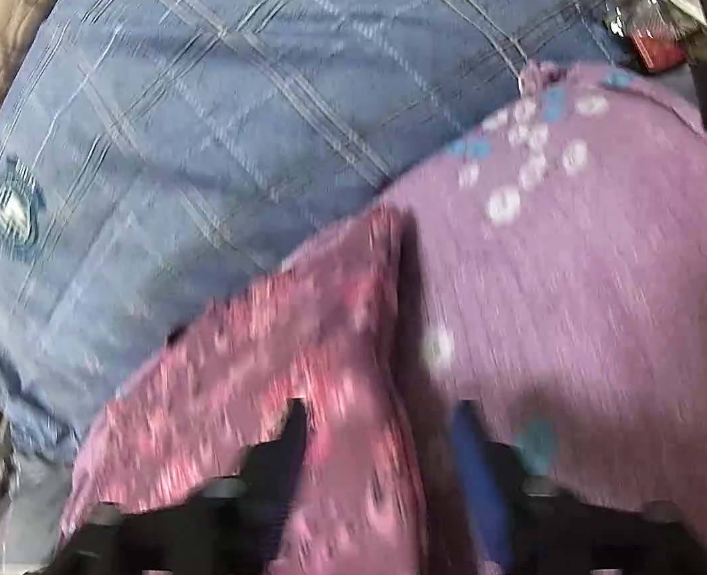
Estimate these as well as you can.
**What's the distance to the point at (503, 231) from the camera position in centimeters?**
20.3 centimetres.

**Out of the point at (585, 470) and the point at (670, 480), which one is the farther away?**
The point at (585, 470).

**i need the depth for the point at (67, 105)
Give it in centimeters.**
31.6 centimetres.

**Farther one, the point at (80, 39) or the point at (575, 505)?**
The point at (80, 39).

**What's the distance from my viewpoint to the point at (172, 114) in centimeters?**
31.3 centimetres.

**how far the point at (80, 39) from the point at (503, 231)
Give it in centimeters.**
41.8 centimetres.

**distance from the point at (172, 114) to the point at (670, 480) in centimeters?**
40.2 centimetres.

